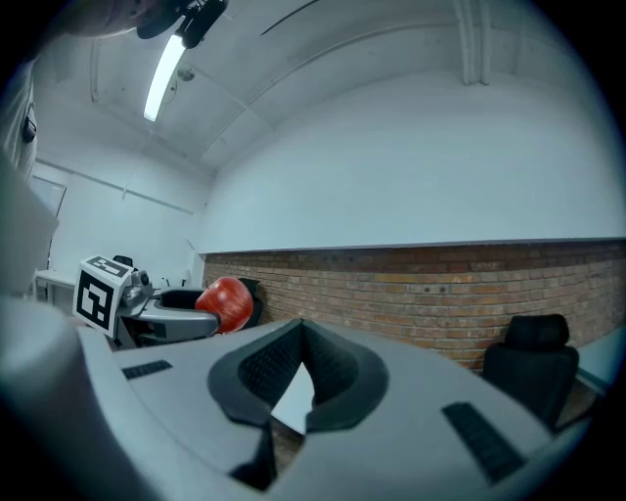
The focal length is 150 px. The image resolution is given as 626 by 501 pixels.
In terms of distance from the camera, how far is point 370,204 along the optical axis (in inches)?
30.17

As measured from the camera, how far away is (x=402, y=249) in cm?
75.5

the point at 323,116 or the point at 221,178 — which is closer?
the point at 323,116

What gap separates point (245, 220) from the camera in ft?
4.657

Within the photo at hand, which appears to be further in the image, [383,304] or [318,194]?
[318,194]

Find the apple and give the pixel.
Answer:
(227, 301)

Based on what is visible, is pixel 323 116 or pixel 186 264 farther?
pixel 186 264

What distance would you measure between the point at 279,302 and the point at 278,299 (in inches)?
1.02

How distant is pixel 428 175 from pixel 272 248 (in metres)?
1.118

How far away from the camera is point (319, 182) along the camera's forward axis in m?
0.988

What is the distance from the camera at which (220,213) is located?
6.128ft

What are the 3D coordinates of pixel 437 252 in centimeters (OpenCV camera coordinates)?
(67.2, 1.8, 64.4)

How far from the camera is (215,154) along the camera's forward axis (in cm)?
202.9

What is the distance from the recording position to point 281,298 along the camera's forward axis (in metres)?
1.165

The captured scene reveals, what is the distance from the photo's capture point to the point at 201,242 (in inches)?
84.08

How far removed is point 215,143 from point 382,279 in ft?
9.404

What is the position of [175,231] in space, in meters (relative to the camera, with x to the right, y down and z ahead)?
(-2.255, -0.302, 1.954)

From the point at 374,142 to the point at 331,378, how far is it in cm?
115.2
